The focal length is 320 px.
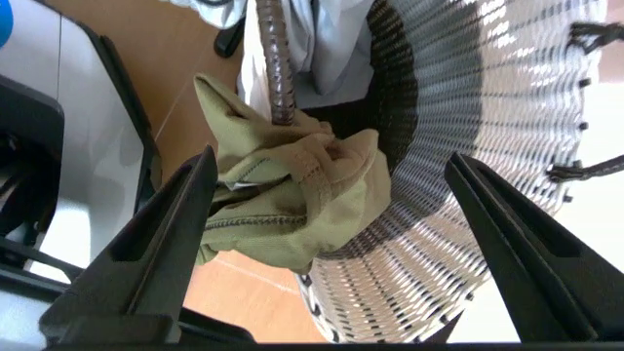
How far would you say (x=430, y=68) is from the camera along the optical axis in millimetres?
561

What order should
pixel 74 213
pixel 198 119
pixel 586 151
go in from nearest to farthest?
pixel 586 151, pixel 74 213, pixel 198 119

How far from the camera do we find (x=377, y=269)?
0.424 metres

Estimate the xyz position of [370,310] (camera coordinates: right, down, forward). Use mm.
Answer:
(72, 157, 361)

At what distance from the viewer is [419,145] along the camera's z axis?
0.589m

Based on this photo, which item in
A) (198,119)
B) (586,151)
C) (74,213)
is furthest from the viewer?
(198,119)

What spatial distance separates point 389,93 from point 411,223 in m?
0.339

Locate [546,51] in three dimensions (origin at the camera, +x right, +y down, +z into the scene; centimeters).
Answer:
(25.7, -13.3, 33.6)

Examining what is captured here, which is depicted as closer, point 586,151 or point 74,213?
point 586,151

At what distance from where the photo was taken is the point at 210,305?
2.344 feet

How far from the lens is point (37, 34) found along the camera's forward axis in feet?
1.230

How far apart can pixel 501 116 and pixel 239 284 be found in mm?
598

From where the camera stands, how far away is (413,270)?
39.2cm

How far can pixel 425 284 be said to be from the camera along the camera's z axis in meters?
0.364

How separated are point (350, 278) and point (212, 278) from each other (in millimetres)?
390

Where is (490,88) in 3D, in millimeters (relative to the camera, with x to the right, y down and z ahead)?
(254, -120, 436)

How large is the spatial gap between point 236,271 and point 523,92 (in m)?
0.609

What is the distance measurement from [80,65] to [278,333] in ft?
2.288

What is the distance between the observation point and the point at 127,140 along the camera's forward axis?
420 mm

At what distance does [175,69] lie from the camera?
564 mm

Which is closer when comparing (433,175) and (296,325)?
(433,175)

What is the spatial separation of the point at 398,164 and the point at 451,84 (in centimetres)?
17.5

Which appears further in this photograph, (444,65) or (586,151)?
(444,65)
